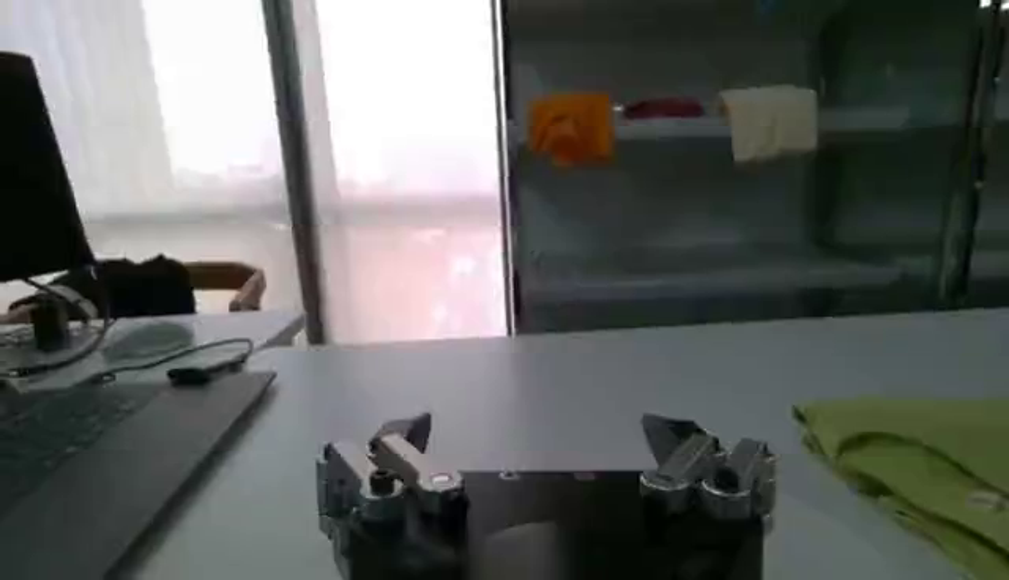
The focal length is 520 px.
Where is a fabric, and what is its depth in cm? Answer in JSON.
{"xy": [569, 117], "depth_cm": 110.7}
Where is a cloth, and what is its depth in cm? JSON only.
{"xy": [773, 114], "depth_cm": 113.1}
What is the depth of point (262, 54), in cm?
164.8
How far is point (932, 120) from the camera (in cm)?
112.2
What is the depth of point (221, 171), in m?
1.731
